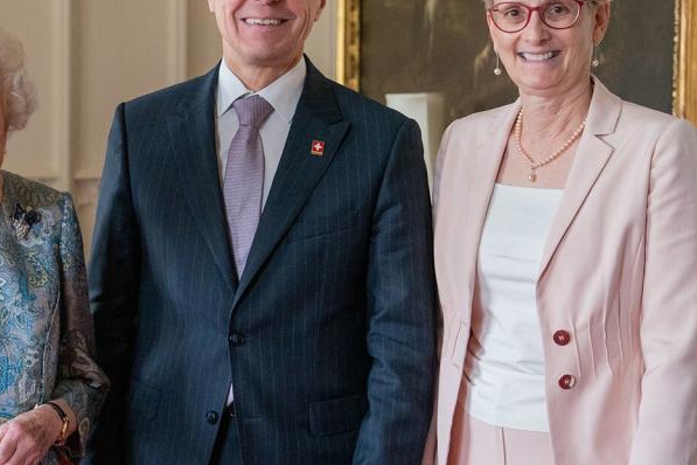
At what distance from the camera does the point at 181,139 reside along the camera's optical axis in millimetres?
2340

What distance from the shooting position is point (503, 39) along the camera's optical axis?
2.28 m

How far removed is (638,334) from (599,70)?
3.02m

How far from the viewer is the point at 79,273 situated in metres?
2.26

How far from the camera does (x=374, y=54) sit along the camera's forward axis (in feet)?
21.1

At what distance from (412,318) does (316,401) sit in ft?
0.74

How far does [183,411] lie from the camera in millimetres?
2272

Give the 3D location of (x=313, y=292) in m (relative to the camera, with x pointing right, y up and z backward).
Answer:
(-0.06, -0.11, -2.23)

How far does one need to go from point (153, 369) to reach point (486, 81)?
3.62 metres

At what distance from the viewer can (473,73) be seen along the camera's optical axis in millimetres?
5756

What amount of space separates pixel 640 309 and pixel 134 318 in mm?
937

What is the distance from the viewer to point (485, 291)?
2.26m

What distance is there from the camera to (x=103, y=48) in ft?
23.4

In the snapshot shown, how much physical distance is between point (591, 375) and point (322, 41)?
5163mm

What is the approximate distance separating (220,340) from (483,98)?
3.64 meters

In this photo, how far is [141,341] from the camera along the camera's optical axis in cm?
236

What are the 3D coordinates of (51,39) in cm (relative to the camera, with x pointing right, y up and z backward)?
(-165, 108, -701)

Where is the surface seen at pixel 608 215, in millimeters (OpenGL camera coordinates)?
(436, 28, -2160)
